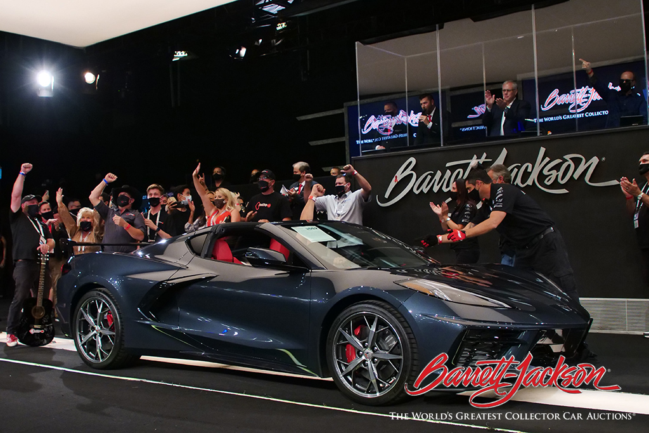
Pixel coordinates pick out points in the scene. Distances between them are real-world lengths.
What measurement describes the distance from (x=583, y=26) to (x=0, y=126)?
38.8 feet

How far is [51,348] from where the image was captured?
6.75 meters

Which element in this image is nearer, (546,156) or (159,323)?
(159,323)

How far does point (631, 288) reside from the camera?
284 inches

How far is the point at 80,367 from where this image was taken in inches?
220

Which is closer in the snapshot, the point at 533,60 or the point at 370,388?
the point at 370,388

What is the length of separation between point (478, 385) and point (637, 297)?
436 centimetres

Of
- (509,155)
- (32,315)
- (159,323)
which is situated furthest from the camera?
(509,155)

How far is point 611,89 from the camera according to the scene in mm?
7543

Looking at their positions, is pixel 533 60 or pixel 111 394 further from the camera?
pixel 533 60

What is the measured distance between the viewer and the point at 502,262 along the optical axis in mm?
7078

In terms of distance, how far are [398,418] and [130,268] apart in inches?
109

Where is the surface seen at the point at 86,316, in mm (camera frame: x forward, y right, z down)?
(5531, -2072, 866)

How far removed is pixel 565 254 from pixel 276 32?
7285 millimetres

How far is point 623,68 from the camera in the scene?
7.54 metres

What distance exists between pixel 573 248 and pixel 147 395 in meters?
5.36

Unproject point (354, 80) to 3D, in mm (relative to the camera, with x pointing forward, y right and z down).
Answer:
(13188, 625, -2828)

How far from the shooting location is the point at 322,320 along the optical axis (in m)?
4.14

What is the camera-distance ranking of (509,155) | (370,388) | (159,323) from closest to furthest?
(370,388), (159,323), (509,155)

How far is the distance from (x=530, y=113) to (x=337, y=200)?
2709 mm

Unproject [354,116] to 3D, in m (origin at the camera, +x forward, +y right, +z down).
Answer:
(9.87, 0.47, -1.56)

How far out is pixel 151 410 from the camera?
400 cm

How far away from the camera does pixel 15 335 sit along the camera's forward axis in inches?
276
